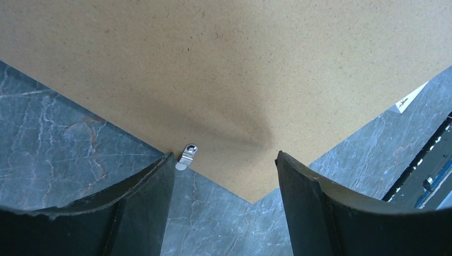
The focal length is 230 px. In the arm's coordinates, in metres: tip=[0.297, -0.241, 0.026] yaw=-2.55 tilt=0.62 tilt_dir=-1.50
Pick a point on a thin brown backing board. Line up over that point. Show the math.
Thin brown backing board: pixel (248, 78)
Where the gripper would land: (222, 151)
Error right in the picture ≈ 0.012 m
Error up in the picture ≈ 0.050 m
Picture right, in the arm's axes = (cos(yaw), sin(yaw)) = (cos(-2.55), sin(-2.55)) = (-0.830, -0.558)
Picture up, in the arm's axes = (-sin(yaw), cos(yaw)) = (0.558, -0.830)
Move = error right × picture right + error up × picture up = 0.012 × (-0.830, -0.558) + 0.050 × (0.558, -0.830) = (0.018, -0.048) m
Target = tip + move = (0.297, -0.241) + (0.018, -0.048) = (0.315, -0.289) m
Distance to move = √(0.018² + (-0.048)²) = 0.051 m
Lined up already (within 0.02 m)? 0.051 ≥ 0.02, so no
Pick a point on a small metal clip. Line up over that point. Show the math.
Small metal clip: pixel (190, 149)
Where the gripper would land: (222, 151)
Error right in the picture ≈ -0.022 m
Error up in the picture ≈ 0.004 m
Picture right, in the arm's axes = (cos(yaw), sin(yaw)) = (cos(-2.55), sin(-2.55)) = (-0.830, -0.558)
Picture up, in the arm's axes = (-sin(yaw), cos(yaw)) = (0.558, -0.830)
Move = error right × picture right + error up × picture up = -0.022 × (-0.830, -0.558) + 0.004 × (0.558, -0.830) = (0.020, 0.009) m
Target = tip + move = (0.297, -0.241) + (0.020, 0.009) = (0.317, -0.232) m
Distance to move = √(0.020² + 0.009²) = 0.022 m
Lined up already (within 0.02 m)? 0.022 ≥ 0.02, so no
